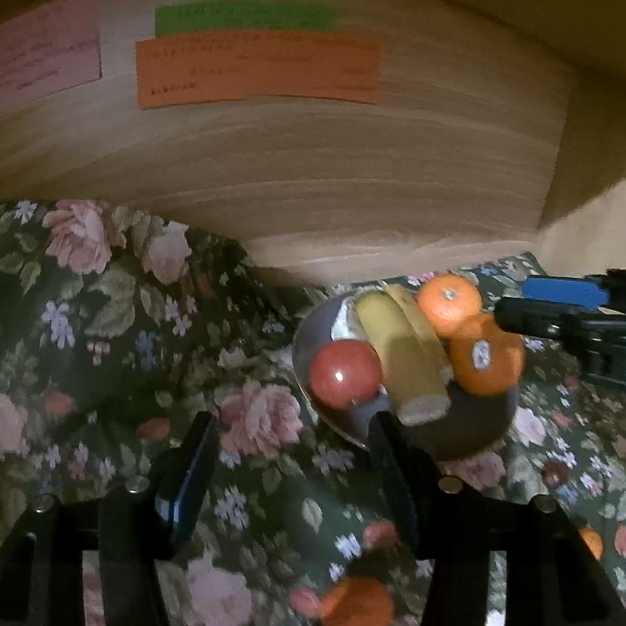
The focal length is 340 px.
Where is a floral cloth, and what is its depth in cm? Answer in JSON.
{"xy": [70, 334], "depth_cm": 17.0}
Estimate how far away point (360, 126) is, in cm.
26.2
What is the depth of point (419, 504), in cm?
6.8
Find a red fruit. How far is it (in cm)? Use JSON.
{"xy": [345, 368], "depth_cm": 20.6}
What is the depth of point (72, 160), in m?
0.207
